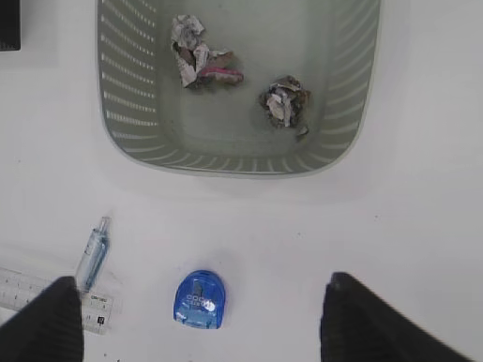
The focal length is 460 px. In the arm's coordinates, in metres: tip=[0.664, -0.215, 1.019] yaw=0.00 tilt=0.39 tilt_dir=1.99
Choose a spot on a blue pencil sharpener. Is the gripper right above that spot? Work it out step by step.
Blue pencil sharpener: pixel (200, 297)
Spot straight below the gripper: (243, 203)
Offset right in the image: about -0.030 m
Offset up in the image: about -0.067 m
Image right, in the arm's axes = (cos(yaw), sin(yaw)) = (cos(0.00), sin(0.00)) = (1.000, 0.000)
Image up, in the arm's axes = (-sin(yaw), cos(yaw)) = (0.000, 1.000)
Move = offset right * image right + offset up * image up = -0.030 * (1.000, 0.000) + (-0.067) * (0.000, 1.000) = (-0.030, -0.067) m
Target = tip + move = (0.664, -0.215) + (-0.030, -0.067) = (0.634, -0.282) m
Distance to move = sqrt((-0.030)^2 + (-0.067)^2) = 0.073 m
Lined up (within 0.02 m)? 0.073 >= 0.02, so no
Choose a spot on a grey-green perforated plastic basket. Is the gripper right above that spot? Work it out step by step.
Grey-green perforated plastic basket: pixel (307, 31)
Spot straight below the gripper: (243, 203)
Offset right in the image: about 0.045 m
Offset up in the image: about 0.125 m
Image right, in the arm's axes = (cos(yaw), sin(yaw)) = (cos(0.00), sin(0.00)) = (1.000, 0.000)
Image up, in the arm's axes = (-sin(yaw), cos(yaw)) = (0.000, 1.000)
Move = offset right * image right + offset up * image up = 0.045 * (1.000, 0.000) + 0.125 * (0.000, 1.000) = (0.045, 0.125) m
Target = tip + move = (0.664, -0.215) + (0.045, 0.125) = (0.709, -0.090) m
Distance to move = sqrt(0.045^2 + 0.125^2) = 0.133 m
Lined up (within 0.02 m)? 0.133 >= 0.02, so no
